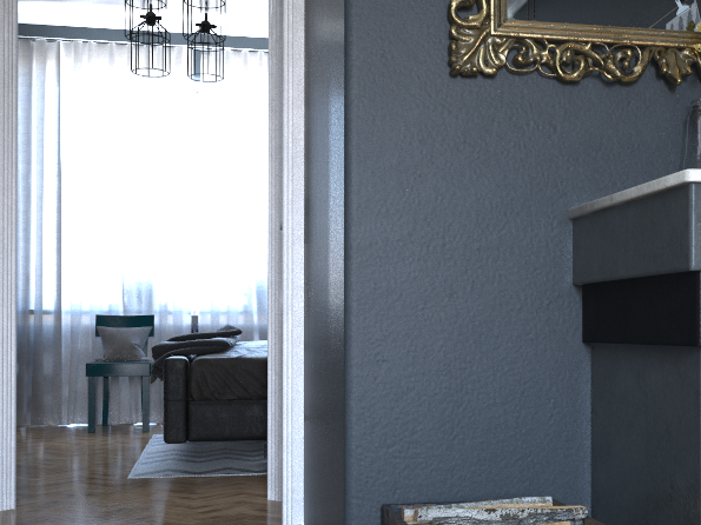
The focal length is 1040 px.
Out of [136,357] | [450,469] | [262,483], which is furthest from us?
[136,357]

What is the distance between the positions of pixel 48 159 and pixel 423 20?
5.98m

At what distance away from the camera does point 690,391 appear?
1809mm

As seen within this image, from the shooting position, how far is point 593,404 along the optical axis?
7.54 ft

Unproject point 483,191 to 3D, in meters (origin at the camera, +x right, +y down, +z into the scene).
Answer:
(0.30, -0.16, 2.31)

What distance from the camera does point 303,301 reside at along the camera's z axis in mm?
3349

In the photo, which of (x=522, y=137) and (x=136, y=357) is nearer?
(x=522, y=137)

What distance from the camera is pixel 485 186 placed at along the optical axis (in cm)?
231

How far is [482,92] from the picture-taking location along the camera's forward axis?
2326mm

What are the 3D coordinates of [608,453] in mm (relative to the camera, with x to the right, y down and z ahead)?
(556, 413, 2199)

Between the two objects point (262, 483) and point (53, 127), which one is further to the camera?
point (53, 127)

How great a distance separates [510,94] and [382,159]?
1.08ft

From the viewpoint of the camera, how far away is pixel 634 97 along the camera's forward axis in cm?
237

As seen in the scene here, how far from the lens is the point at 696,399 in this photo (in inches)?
70.3

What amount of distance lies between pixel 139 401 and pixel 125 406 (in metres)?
0.10

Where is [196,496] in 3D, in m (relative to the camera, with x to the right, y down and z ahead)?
(-0.64, 0.98, 4.39)

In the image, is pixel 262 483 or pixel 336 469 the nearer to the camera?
pixel 336 469

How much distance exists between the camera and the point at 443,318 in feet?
7.50

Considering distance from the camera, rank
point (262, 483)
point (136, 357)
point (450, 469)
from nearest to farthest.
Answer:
point (450, 469) → point (262, 483) → point (136, 357)

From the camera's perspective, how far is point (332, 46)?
255cm

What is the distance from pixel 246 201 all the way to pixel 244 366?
2896 millimetres

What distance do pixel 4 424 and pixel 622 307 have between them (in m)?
2.83

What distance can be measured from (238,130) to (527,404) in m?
5.95
